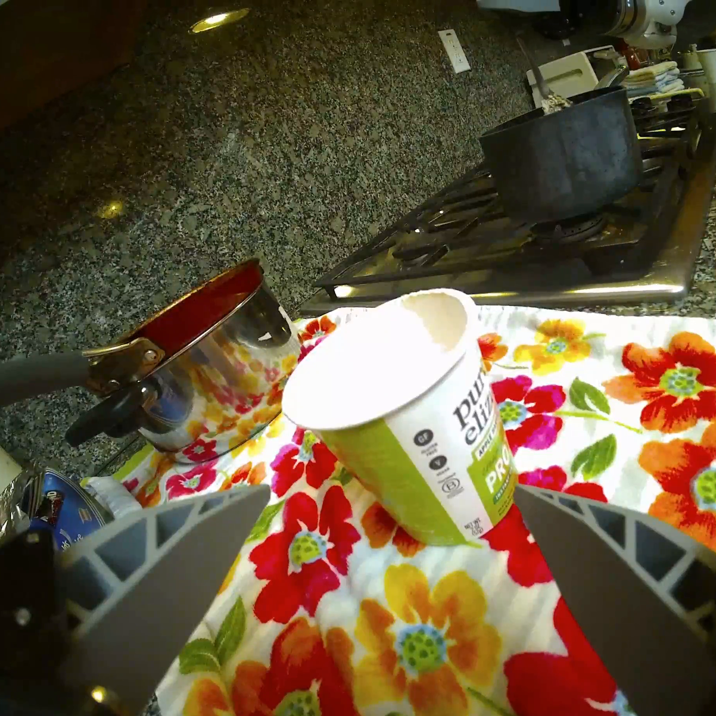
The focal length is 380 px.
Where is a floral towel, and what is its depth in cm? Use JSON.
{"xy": [350, 645], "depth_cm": 15.1}
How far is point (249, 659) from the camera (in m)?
0.166
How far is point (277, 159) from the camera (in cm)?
59.4
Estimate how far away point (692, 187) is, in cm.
34.6
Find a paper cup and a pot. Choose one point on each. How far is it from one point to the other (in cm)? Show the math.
Paper cup: at (371, 382), depth ~ 18.0 cm
Pot: at (562, 164), depth ~ 30.1 cm
Gap in the image plane ~ 24.5 cm
Depth gap = 30.1 - 18.0 = 12.1 cm
Total distance = sqrt(gap in the image plane**2 + depth gap**2) = sqrt(24.5**2 + 12.1**2) = 27.3 cm
